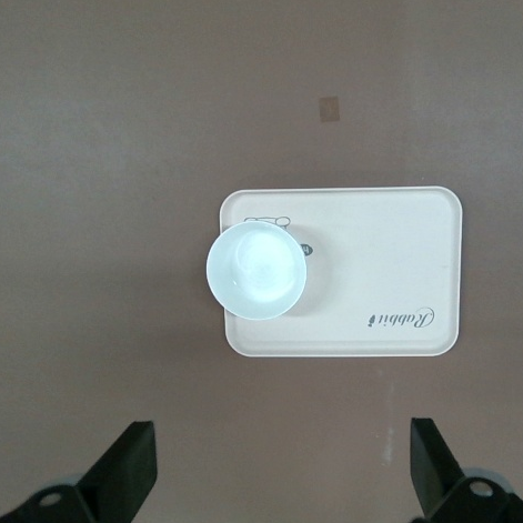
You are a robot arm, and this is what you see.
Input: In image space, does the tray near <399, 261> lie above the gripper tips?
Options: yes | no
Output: yes
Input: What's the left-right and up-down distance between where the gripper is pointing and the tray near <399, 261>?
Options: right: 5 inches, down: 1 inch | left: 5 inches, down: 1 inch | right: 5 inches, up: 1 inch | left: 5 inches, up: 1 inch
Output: right: 5 inches, up: 1 inch
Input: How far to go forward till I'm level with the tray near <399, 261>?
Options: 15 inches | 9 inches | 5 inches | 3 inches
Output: 15 inches
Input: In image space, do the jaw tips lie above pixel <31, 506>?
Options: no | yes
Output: yes
